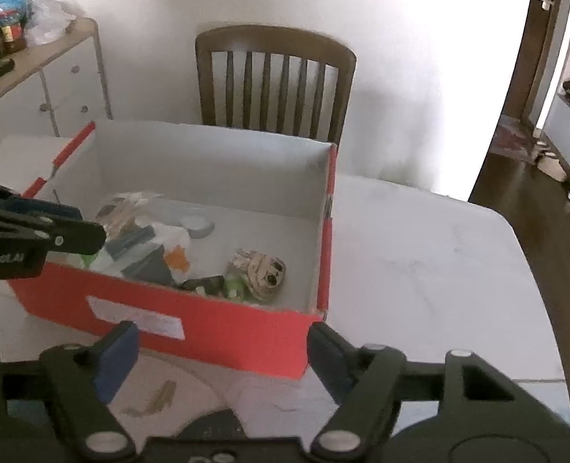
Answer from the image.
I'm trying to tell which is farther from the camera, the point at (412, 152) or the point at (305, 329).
the point at (412, 152)

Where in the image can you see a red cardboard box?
(180, 315)

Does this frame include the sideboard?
yep

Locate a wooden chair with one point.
(276, 82)

